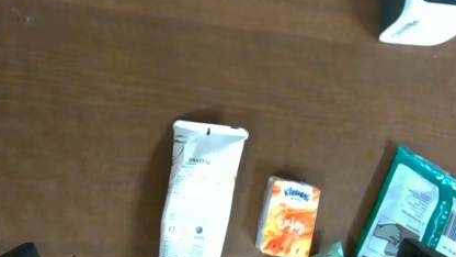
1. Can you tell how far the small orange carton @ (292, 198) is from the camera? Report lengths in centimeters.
Looking through the camera, the small orange carton @ (292, 198) is about 35.8cm away.
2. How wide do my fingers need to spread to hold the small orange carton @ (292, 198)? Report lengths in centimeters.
The small orange carton @ (292, 198) is approximately 5.3cm in width.
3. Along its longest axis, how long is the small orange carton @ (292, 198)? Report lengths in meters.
The estimated length of the small orange carton @ (292, 198) is 0.075m.
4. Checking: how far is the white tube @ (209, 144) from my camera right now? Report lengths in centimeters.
The white tube @ (209, 144) sits 34.5cm from the camera.
